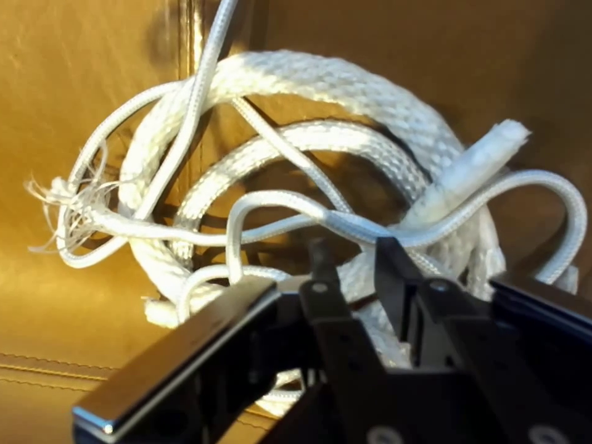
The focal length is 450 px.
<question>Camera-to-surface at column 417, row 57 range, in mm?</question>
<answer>Approx. 196 millimeters</answer>
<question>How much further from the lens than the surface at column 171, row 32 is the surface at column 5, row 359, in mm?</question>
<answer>Approx. 51 millimeters</answer>
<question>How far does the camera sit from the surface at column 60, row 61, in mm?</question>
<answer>Approx. 214 millimeters</answer>
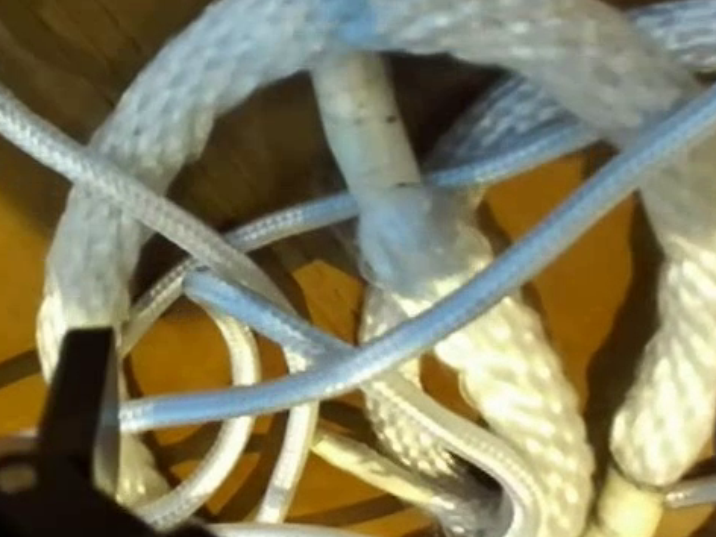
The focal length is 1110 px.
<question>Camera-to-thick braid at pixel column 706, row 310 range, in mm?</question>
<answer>Approx. 212 millimeters</answer>
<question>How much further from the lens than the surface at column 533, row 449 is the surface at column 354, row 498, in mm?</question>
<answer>Approx. 34 millimeters</answer>
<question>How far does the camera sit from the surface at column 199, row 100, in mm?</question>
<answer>Approx. 196 millimeters</answer>
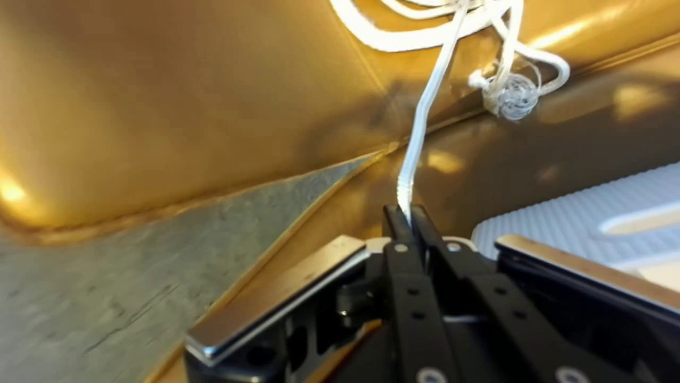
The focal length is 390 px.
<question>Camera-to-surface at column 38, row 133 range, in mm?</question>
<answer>Approx. 119 millimeters</answer>
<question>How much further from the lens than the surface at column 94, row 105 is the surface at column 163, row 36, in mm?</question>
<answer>Approx. 36 millimeters</answer>
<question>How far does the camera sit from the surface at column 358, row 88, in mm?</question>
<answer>Approx. 295 millimeters</answer>
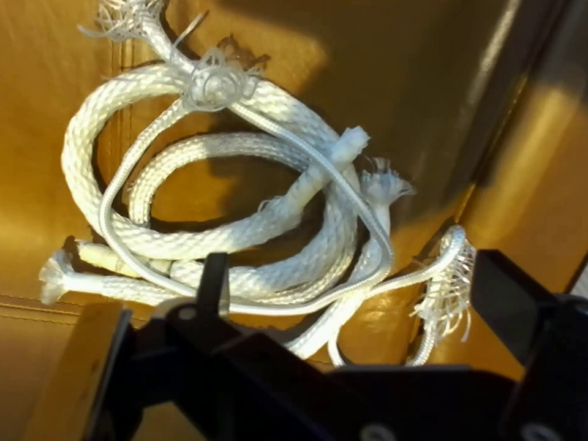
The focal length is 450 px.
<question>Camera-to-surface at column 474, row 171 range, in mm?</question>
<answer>Approx. 262 millimeters</answer>
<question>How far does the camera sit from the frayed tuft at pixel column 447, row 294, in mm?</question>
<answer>Approx. 288 millimeters</answer>
